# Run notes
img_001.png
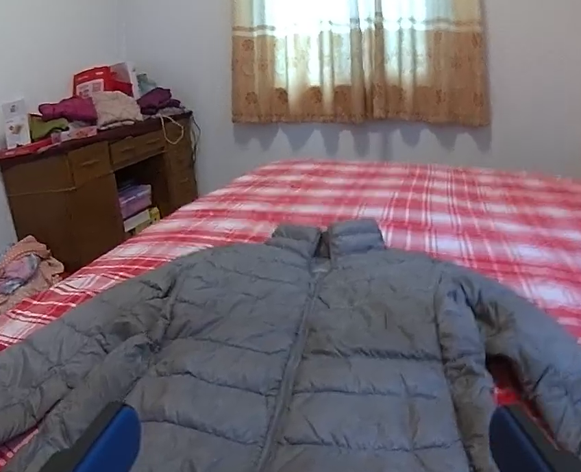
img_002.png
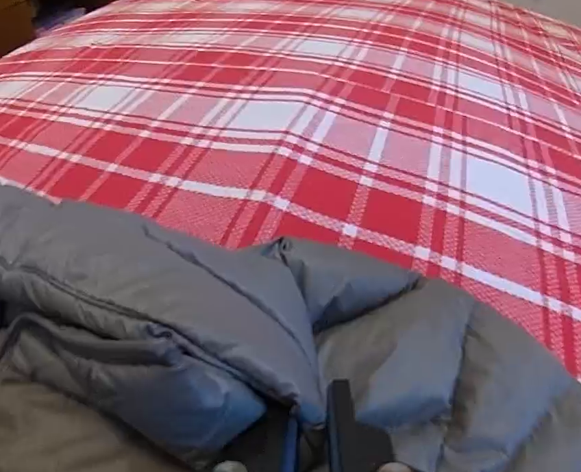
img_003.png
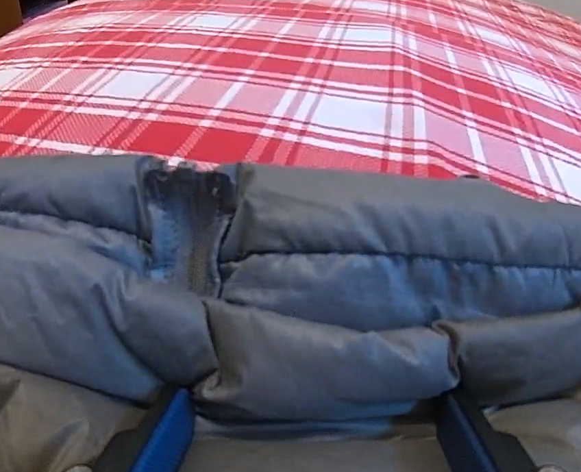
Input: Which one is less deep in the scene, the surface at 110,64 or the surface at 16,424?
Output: The surface at 16,424.
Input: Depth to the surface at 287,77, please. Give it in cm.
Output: 26cm.
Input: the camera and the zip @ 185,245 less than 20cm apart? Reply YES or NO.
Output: YES.
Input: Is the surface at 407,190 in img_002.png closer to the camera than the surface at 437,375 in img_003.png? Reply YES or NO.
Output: NO.
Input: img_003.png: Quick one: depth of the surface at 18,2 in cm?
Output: 121cm.
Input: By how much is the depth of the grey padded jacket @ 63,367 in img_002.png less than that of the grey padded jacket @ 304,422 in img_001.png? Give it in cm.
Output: 23cm.
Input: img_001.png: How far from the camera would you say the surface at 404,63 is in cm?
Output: 217cm.
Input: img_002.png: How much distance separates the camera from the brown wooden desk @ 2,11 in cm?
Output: 112cm.
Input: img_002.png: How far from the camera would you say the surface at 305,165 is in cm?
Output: 23cm.
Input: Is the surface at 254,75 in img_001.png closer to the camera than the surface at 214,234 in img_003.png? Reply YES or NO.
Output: NO.
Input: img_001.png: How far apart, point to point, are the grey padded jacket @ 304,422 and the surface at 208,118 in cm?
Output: 261cm.
